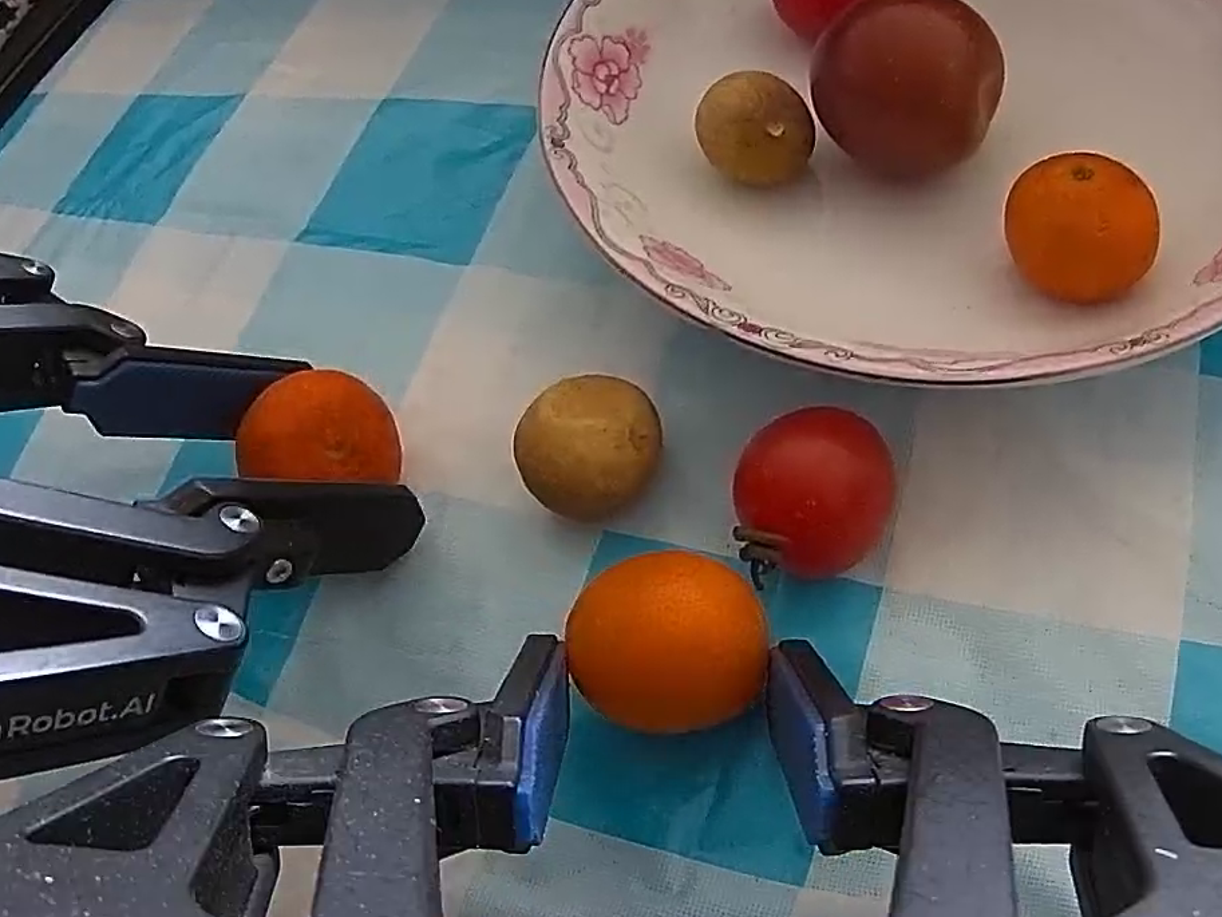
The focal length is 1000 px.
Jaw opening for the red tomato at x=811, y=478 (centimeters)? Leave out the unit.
3
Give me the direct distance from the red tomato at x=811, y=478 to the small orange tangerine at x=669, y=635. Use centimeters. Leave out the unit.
4
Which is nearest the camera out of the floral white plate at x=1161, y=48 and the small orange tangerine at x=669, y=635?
small orange tangerine
